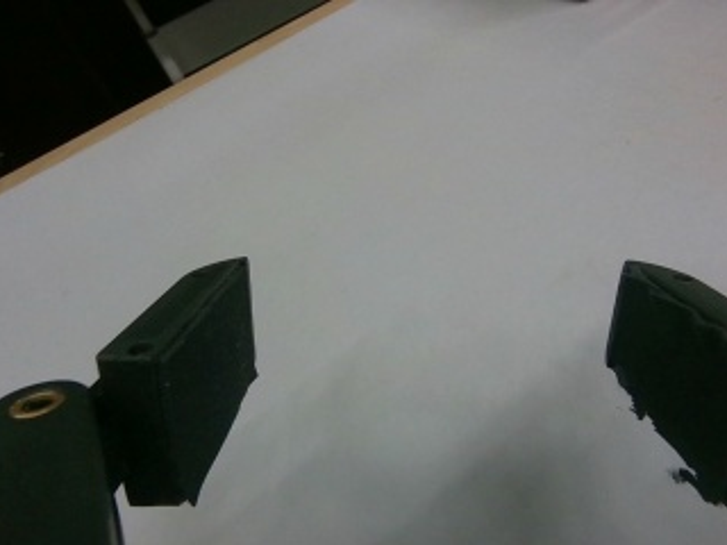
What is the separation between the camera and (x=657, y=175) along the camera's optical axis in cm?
17.9

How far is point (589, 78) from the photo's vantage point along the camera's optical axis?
23.5cm

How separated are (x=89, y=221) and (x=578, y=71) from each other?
278 mm

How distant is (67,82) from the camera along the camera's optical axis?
147.6 centimetres

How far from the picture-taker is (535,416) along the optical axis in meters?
0.134

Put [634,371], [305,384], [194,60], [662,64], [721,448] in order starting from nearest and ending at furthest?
[721,448]
[634,371]
[305,384]
[662,64]
[194,60]

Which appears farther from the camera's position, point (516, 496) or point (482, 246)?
point (482, 246)

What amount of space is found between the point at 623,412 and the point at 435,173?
0.130 metres

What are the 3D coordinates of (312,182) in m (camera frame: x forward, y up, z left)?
(0.246, 0.045, 0.025)

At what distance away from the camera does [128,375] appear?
6.7 cm

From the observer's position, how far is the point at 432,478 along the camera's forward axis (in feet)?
0.434

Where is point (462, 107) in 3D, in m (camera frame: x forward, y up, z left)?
(0.251, 0.085, -0.051)

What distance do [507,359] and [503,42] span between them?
218mm

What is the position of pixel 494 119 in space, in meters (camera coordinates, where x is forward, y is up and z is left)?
(0.236, 0.074, -0.064)

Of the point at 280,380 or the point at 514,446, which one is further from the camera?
the point at 280,380

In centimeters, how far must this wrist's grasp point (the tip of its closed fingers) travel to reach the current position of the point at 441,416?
4.6

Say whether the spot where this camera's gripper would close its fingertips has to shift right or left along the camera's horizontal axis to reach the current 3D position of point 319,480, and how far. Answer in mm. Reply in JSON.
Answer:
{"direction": "left", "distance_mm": 28}

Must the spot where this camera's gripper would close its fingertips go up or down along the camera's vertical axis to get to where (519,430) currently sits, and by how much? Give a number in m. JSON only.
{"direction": "down", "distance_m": 0.036}

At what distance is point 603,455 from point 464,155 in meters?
0.143

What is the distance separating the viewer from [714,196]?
0.539 ft

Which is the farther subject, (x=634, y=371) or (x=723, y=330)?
(x=634, y=371)

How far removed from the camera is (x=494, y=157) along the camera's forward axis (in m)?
0.216

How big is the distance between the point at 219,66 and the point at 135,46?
51.60 inches

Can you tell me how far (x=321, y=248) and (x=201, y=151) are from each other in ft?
0.464

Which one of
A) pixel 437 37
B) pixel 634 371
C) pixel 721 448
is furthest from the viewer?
pixel 437 37

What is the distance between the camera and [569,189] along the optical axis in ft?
0.619

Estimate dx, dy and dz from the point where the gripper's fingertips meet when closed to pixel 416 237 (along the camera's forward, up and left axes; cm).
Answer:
(8.4, 2.2, -0.7)
